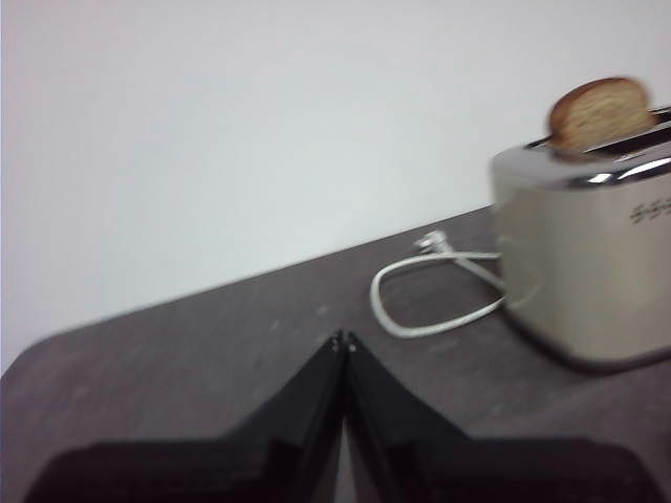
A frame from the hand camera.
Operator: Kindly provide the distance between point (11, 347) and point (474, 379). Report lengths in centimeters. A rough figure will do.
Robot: 70 centimeters
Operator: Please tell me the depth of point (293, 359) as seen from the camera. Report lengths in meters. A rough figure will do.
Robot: 0.54 meters
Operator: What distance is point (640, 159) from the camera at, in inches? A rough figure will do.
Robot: 14 inches
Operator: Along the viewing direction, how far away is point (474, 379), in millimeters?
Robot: 440 millimeters
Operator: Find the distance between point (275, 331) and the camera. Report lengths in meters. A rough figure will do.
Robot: 0.61 meters
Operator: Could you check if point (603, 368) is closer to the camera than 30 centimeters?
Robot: nope
